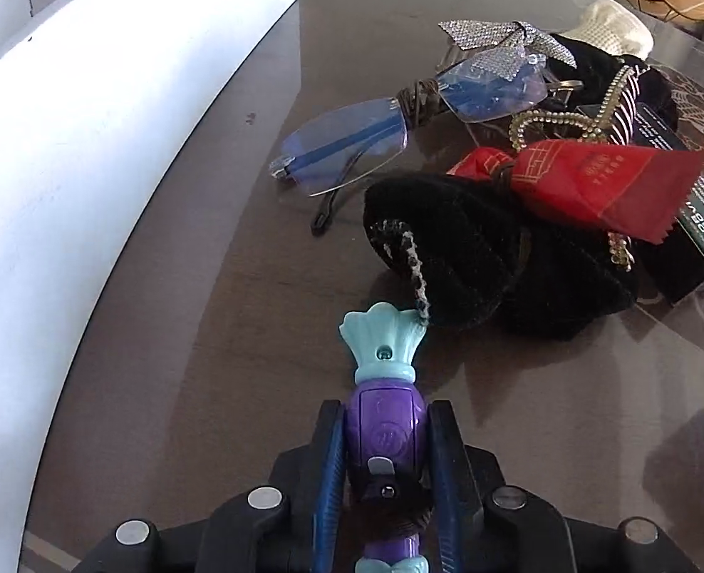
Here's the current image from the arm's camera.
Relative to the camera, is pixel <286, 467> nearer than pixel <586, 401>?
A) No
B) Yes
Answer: B
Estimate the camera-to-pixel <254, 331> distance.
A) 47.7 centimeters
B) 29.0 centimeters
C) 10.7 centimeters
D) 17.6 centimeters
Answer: D
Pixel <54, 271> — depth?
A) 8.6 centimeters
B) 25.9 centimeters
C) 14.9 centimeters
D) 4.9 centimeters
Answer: C
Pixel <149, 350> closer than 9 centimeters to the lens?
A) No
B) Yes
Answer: A
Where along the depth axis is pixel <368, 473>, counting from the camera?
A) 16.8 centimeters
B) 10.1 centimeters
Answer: B
